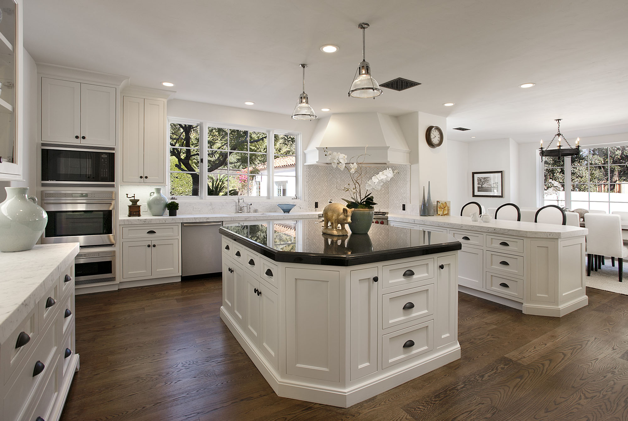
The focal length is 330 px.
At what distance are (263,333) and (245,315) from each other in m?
0.41

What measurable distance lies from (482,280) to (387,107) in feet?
9.44

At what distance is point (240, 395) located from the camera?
1.93m

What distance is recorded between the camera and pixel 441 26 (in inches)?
104

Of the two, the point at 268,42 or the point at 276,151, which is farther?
the point at 276,151

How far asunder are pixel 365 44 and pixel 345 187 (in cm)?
343

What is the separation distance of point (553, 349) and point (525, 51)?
2.61 metres

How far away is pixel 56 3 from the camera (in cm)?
241

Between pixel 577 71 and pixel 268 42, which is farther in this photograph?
pixel 577 71

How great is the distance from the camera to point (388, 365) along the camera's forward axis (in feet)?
6.54

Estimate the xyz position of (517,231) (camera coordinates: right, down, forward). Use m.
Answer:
(2.07, 0.22, 3.37)

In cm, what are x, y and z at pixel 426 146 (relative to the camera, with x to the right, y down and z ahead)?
(191, -108, 560)

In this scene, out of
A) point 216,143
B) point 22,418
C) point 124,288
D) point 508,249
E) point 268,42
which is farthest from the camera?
point 216,143

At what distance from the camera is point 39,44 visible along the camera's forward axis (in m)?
3.08

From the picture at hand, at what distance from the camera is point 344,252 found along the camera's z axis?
1860 millimetres

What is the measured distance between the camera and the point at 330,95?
4.54 meters

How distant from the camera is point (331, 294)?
1813 mm

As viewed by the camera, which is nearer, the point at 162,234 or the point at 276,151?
the point at 162,234

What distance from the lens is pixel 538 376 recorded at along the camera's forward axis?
215 cm

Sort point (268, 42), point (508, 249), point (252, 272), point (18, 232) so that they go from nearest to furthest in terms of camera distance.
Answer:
point (18, 232), point (252, 272), point (268, 42), point (508, 249)

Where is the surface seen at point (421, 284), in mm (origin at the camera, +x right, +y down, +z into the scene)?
(685, 473, 2105)

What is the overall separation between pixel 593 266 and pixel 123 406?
20.8 ft

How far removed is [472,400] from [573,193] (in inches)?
301
